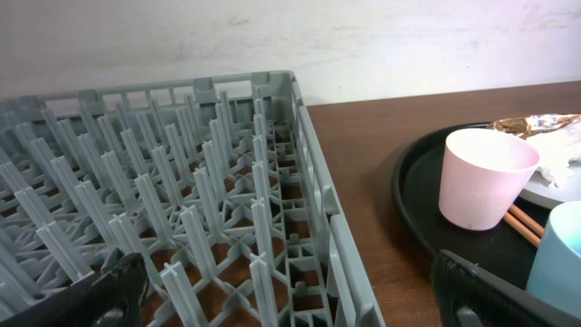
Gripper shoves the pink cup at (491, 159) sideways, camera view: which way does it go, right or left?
Right.

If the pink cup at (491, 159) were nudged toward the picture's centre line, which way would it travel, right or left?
Left.

